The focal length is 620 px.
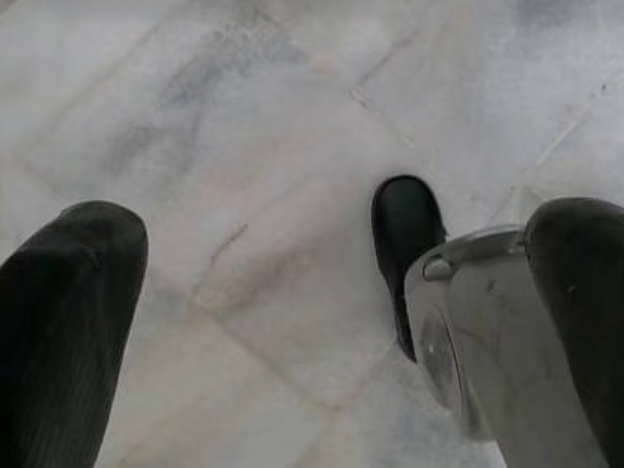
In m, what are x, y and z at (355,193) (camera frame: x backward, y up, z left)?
(-0.630, 0.042, -0.045)

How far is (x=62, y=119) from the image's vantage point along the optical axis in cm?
63.6

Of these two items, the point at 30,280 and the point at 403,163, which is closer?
the point at 30,280

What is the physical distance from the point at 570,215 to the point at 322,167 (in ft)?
1.759

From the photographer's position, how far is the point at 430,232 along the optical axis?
60.4cm

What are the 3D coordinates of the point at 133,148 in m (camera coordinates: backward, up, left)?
(-0.636, 0.090, 0.187)

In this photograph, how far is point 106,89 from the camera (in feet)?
2.063

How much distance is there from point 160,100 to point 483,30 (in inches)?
13.20

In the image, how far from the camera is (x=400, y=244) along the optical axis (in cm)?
60.2

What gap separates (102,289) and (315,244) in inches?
22.06

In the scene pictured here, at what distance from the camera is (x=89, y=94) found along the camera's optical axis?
2.069ft

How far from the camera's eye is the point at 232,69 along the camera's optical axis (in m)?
0.618

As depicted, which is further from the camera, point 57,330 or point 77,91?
point 77,91

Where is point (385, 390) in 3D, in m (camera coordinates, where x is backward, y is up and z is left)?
(-0.654, -0.163, -0.077)

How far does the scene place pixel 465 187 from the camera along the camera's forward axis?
62.3 centimetres

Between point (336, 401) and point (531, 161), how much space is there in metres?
0.319

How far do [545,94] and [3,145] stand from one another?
565 millimetres

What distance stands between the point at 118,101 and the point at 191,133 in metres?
0.085

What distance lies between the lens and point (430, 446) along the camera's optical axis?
65.9 cm

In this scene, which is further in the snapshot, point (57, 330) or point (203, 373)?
point (203, 373)

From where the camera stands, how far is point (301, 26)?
0.608m
